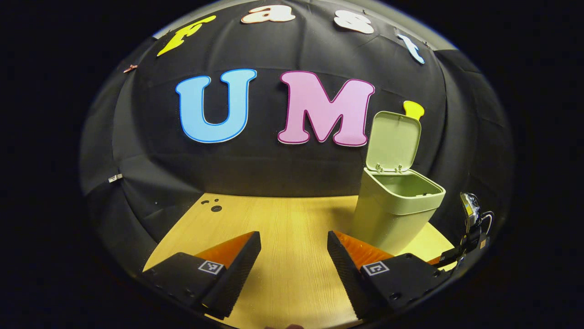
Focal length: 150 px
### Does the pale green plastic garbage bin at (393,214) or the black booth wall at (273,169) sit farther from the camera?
The black booth wall

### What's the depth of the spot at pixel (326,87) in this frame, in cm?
About 42.2 cm

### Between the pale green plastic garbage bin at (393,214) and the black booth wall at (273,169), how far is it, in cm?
About 46.7 cm

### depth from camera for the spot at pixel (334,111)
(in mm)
About 468 mm

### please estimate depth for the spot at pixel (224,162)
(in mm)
About 565 mm

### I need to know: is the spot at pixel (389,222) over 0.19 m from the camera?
Yes

